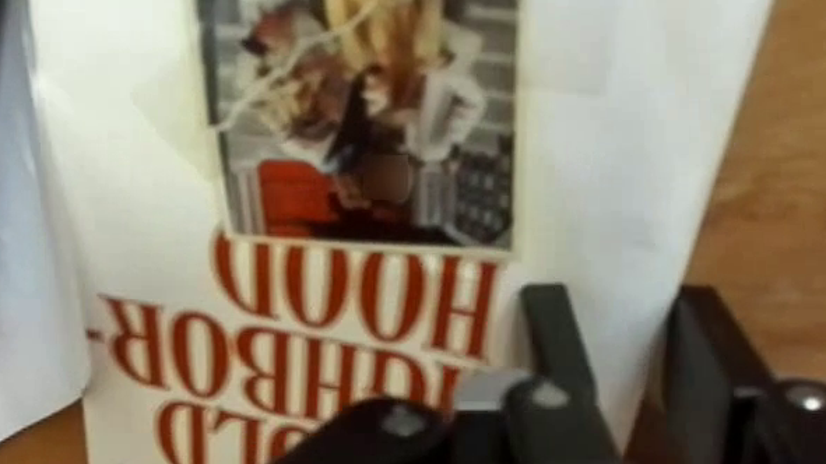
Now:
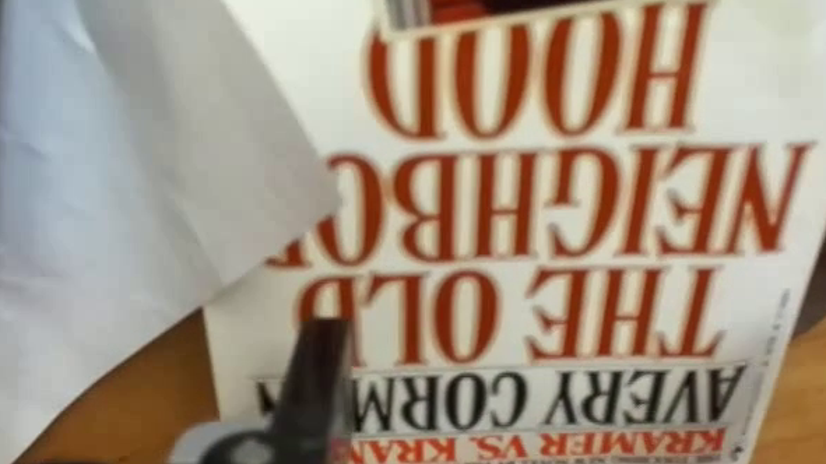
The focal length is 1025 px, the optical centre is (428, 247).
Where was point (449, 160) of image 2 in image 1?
[282, 336]
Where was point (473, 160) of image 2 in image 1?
[302, 340]
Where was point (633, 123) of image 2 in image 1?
[437, 344]
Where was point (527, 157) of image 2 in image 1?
[348, 349]
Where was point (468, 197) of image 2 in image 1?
[299, 368]
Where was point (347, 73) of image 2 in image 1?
[198, 255]
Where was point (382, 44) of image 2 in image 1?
[226, 240]
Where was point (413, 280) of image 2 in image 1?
[252, 422]
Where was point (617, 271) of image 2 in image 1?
hidden
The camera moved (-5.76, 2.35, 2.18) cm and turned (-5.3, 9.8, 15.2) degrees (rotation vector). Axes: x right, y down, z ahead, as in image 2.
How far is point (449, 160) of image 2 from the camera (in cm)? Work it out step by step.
Same point in image 1: (282, 336)
Lens distortion: small
Corrected for the turn = (282, 336) rotated by (5.3, -9.8, -15.2) degrees = (117, 303)
Shift in x = 117 - 449 = -332 px
Pixels from centre = 117 - 428 = -311 px
Depth = (focal length * move right - pixels from centre * move ahead) / shift = (1025 * (-5.76) - (-311) * 2.18) / (-332) = (-5904 - (-677.98)) / (-332) = -5226.02 / (-332) = 15.7 cm
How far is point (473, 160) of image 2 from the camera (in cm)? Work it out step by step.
Same point in image 1: (302, 340)
Lens distortion: small
Corrected for the turn = (302, 340) rotated by (5.3, -9.8, -15.2) degrees = (139, 302)
Shift in x = 139 - 473 = -334 px
Pixels from centre = 139 - 428 = -289 px
Depth = (focal length * move right - pixels from centre * move ahead) / shift = (1025 * (-5.76) - (-289) * 2.18) / (-334) = (-5904 - (-630.02)) / (-334) = -5273.98 / (-334) = 15.8 cm
